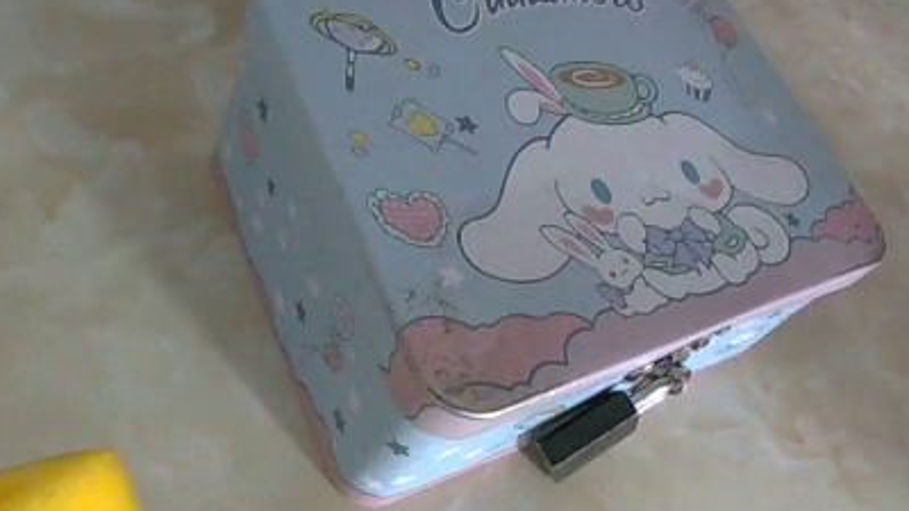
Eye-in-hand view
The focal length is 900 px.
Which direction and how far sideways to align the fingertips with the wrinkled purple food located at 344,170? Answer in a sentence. I can't find the wrinkled purple food in this picture.
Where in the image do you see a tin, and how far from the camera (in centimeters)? 548,191, 23.3 centimetres
